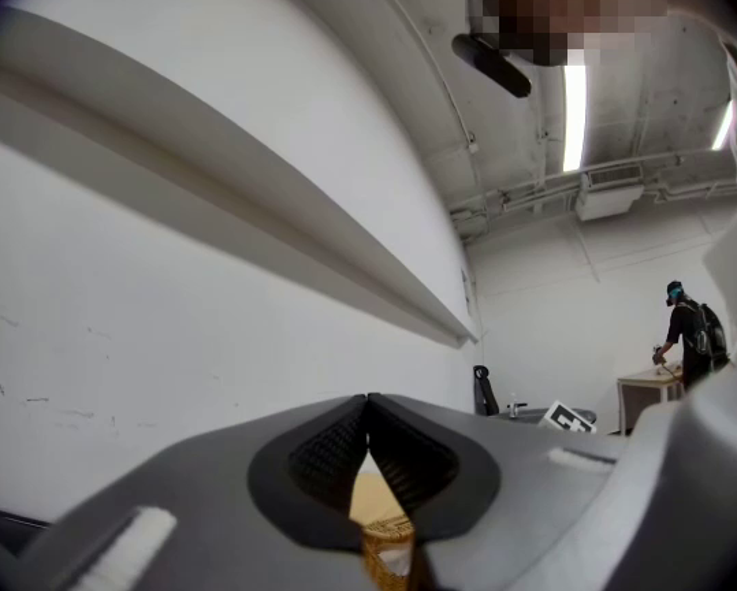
**Question:** Is the camera more than 9.1 ft away from the spot at pixel [438, 274]?
**Answer:** No.

**Question:** please estimate depth for the spot at pixel [453, 266]
Give it in feet. Digits only.
**Answer:** 5.8

**Question:** For this image, determine the depth of the spot at pixel [246, 144]. Give it in feet. Digits only.
**Answer:** 1.0

**Question:** Depth comparison between the spot at pixel [464, 327] and the spot at pixel [416, 319]: which is farther?
**Answer:** spot at pixel [464, 327]

**Question:** what depth is the spot at pixel [417, 248] at
Give it in feet. Digits only.
**Answer:** 3.1

**Question:** Does the spot at pixel [481, 290] fall at a range of less than 4 ft from the camera?
**Answer:** No.

**Question:** Let me check the distance from the spot at pixel [438, 274] to the spot at pixel [246, 144]. Give it in feet. Digits only.
**Answer:** 3.6

